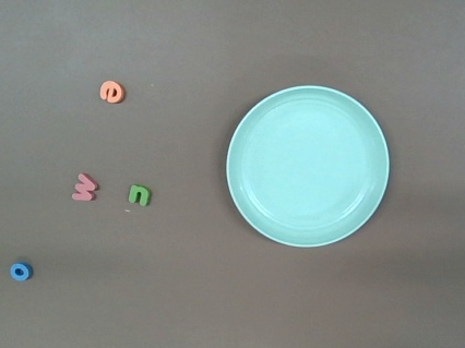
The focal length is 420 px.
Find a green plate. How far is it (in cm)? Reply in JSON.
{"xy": [307, 165], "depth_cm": 53.4}
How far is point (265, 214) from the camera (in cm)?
54.7
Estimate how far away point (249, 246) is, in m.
0.57
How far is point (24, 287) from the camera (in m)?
0.58
